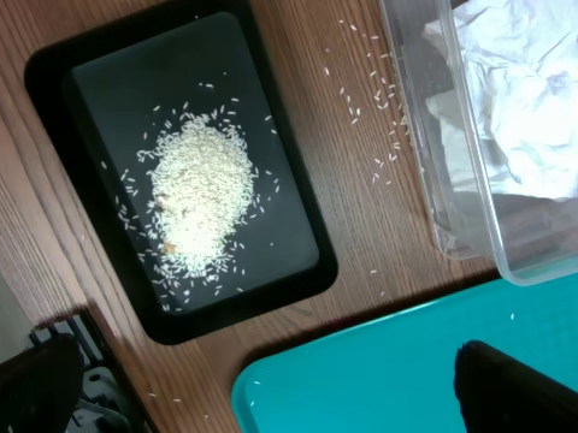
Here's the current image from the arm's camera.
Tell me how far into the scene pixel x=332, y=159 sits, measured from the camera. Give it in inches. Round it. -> 15 in
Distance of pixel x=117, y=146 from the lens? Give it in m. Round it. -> 0.35 m
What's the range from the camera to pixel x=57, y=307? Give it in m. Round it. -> 0.38 m
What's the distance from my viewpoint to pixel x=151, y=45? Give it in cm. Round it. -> 33 cm
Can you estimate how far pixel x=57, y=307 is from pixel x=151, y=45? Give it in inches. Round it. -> 11 in
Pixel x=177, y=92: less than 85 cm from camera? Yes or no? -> yes
